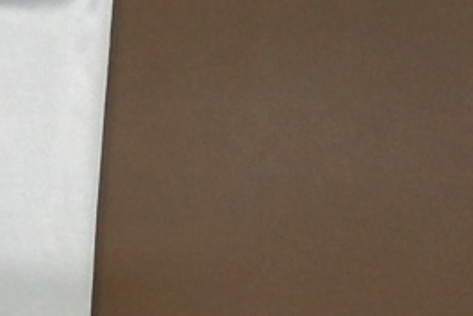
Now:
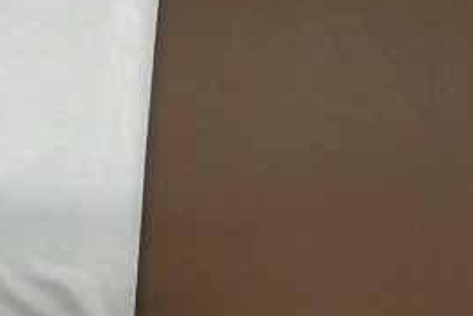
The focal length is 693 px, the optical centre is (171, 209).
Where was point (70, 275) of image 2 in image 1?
out of view
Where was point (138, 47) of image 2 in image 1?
[88, 111]
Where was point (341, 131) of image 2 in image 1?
[292, 192]
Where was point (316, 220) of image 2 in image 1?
[270, 282]
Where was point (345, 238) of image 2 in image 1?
[299, 299]
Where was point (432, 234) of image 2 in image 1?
[385, 294]
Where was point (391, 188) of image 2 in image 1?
[343, 248]
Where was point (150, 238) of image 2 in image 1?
[102, 303]
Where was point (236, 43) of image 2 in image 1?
[186, 107]
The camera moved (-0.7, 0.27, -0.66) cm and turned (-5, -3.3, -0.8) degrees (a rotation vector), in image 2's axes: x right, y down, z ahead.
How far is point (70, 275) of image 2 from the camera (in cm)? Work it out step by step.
Match in image 1: out of view, so can't triangulate
Estimated depth ≈ 60.9 cm
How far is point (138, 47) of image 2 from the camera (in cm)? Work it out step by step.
Match in image 1: (88, 111)
Lens distortion: small
Without the rotation = (88, 111) rotated by (5, 3.3, 0.8) degrees = (129, 48)
Parallax in x = 129 − 138 = -9 px, too small to triangulate
Estimated depth ≈ 58.4 cm
